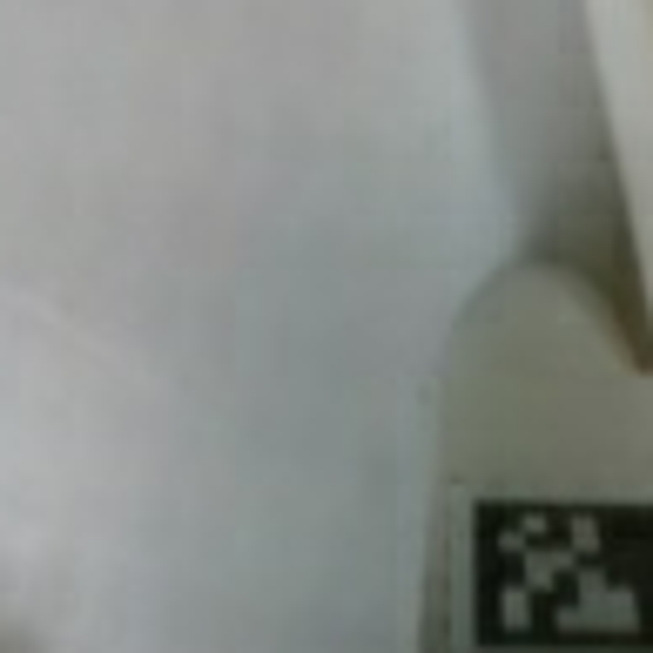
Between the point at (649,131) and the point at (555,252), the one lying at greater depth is the point at (555,252).
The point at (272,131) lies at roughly 16 cm from the camera.
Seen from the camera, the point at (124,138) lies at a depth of 16 cm.
